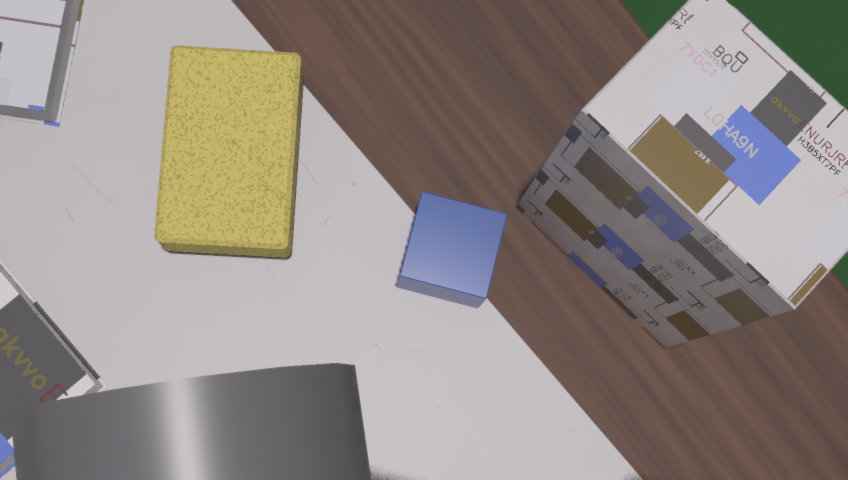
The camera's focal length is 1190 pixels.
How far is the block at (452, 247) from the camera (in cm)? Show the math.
Real size ≈ 4.5 cm
Opposite edges: (439, 298), (464, 203)
Apparent size = √((464 − 439)² + (298 − 203)²) = 98 px
Depth = focal length × real size / apparent size = 1190 × 4.5 / 98 = 54.6 cm
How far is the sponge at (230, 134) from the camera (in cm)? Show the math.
Real size ≈ 9.2 cm
Opposite edges: (222, 255), (236, 49)
Apparent size = √((236 − 222)² + (255 − 49)²) = 206 px
Depth = focal length × real size / apparent size = 1190 × 9.2 / 206 = 53.1 cm
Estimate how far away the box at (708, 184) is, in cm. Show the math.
Real size ≈ 9.4 cm
Opposite edges: (605, 86), (814, 285)
Apparent size = √((814 − 605)² + (285 − 86)²) = 289 px
Depth = focal length × real size / apparent size = 1190 × 9.4 / 289 = 38.7 cm
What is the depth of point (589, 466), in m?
0.542
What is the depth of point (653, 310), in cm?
51.7
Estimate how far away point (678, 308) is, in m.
0.486
